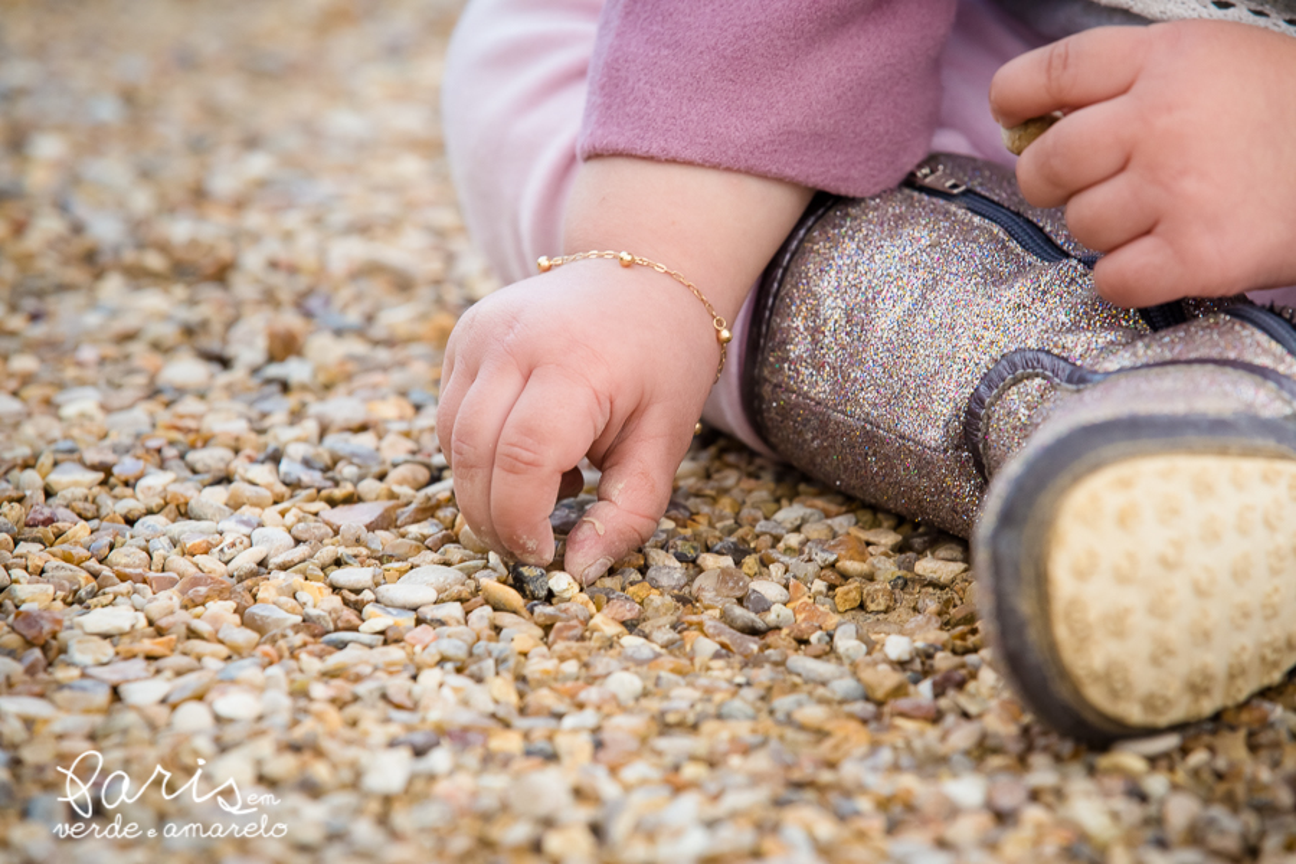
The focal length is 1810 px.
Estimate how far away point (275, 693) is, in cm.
35.1
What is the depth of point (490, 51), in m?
0.49
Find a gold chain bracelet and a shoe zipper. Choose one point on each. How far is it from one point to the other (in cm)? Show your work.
Gold chain bracelet: at (661, 270), depth ~ 40.1 cm
Shoe zipper: at (1026, 232), depth ~ 40.0 cm
Gap in the image plane ~ 8.1 cm
Depth gap = 40.1 - 40.0 = 0.1 cm
Straight-line distance = sqrt(gap in the image plane**2 + depth gap**2) = sqrt(8.1**2 + 0.1**2) = 8.1 cm
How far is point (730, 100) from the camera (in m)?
0.41
